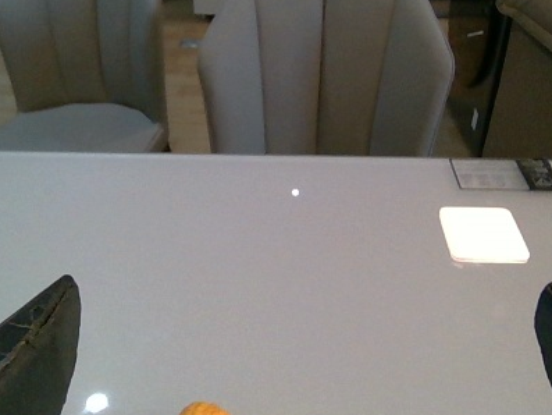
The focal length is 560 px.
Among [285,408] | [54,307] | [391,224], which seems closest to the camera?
[54,307]

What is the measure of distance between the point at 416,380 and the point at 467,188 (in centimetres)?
33.1

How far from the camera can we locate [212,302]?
57.9 cm

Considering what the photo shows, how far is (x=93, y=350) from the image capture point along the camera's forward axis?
20.61 inches

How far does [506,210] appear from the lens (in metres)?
0.709

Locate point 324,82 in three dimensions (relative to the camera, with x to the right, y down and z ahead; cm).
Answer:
(9.4, -24.3, 106.8)

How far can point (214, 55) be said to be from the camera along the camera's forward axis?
98.2 centimetres

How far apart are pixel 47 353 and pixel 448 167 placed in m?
0.763

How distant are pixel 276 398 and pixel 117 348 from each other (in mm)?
159

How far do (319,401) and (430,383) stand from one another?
0.336 ft

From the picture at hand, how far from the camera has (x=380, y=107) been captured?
1062 millimetres

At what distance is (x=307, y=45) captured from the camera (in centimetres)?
103.4

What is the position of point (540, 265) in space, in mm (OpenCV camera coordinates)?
(296, 64, 630)

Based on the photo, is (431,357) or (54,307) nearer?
(54,307)

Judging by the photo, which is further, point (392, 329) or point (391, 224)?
point (391, 224)

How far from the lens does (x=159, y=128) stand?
1.426 m

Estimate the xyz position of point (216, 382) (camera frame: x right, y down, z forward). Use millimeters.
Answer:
(-52, 151, 490)

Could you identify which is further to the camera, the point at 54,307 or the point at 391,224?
the point at 391,224

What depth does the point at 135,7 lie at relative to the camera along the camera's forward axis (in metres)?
1.266

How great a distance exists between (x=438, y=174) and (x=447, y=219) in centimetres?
10.3

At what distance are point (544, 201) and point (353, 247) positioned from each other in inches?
10.72

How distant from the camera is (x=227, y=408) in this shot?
0.466 m

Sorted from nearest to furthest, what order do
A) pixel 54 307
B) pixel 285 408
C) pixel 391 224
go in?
pixel 54 307, pixel 285 408, pixel 391 224
